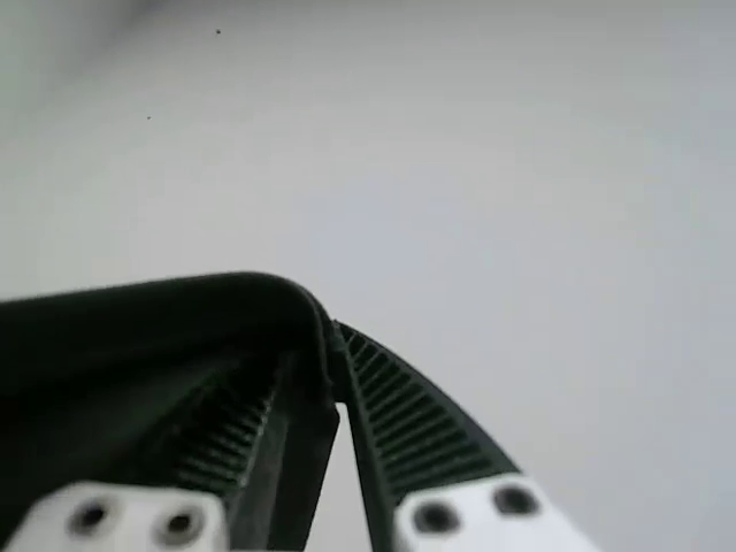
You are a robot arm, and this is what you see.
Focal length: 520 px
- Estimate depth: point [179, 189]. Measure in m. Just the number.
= 0.566
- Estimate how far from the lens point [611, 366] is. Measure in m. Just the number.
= 0.371
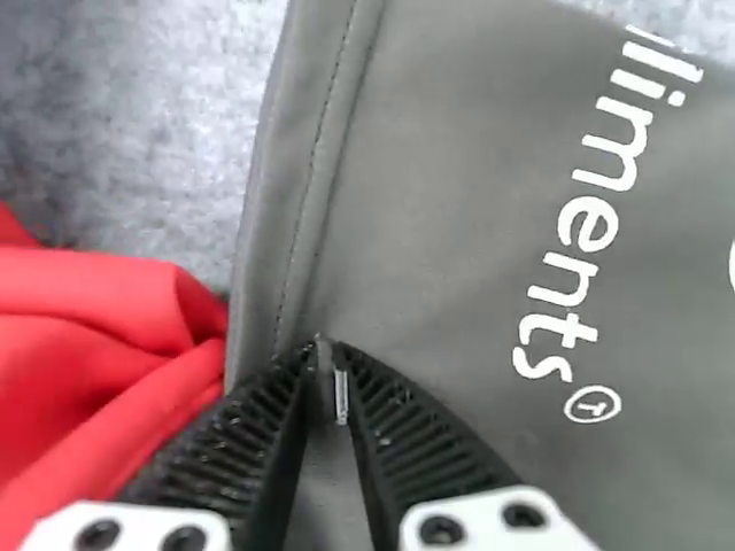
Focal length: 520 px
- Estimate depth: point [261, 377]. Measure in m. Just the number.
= 0.111
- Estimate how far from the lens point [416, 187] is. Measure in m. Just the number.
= 0.119
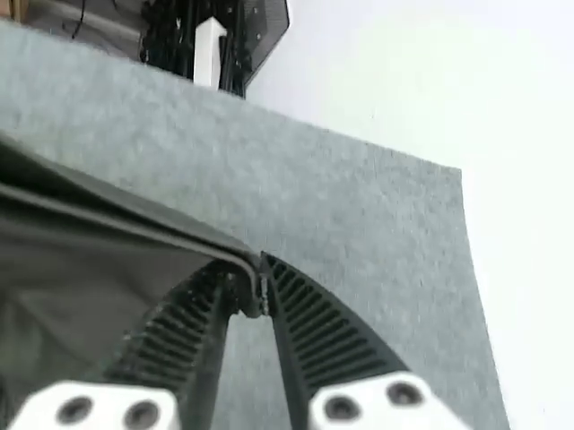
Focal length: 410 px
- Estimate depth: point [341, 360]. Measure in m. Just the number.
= 0.089
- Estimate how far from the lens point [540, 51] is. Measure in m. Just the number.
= 0.392
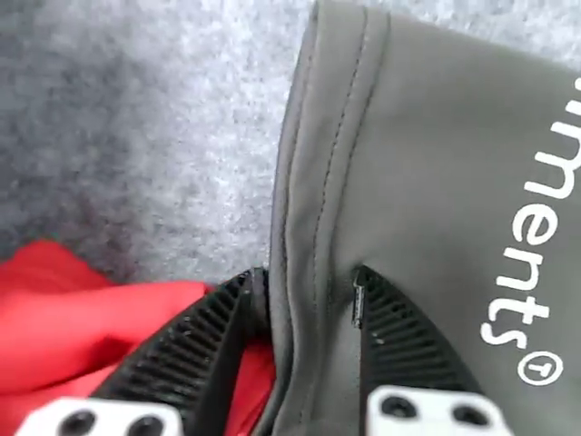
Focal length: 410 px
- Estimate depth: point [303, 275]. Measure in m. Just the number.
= 0.119
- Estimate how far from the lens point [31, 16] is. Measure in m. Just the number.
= 0.106
